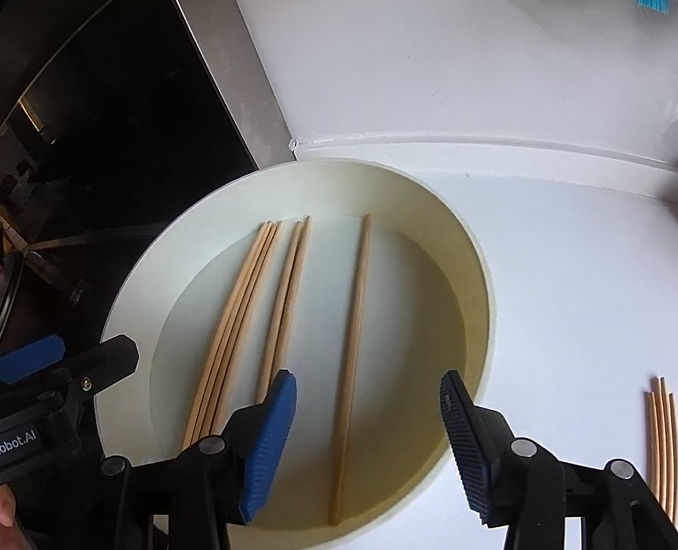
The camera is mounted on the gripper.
Of the pair the spot at pixel [368, 435] and the spot at pixel [308, 383], the one farther out is the spot at pixel [308, 383].
The distance from the camera to the spot at pixel [319, 545] comes out to 11.5 cm.
Measured from the camera, the spot at pixel [342, 29] is 25.4 cm away.
Of the spot at pixel [470, 283] and the spot at pixel [264, 467], the one in front from the camera's view is the spot at pixel [264, 467].
The depth of the spot at pixel [477, 135] is 30.9 cm.
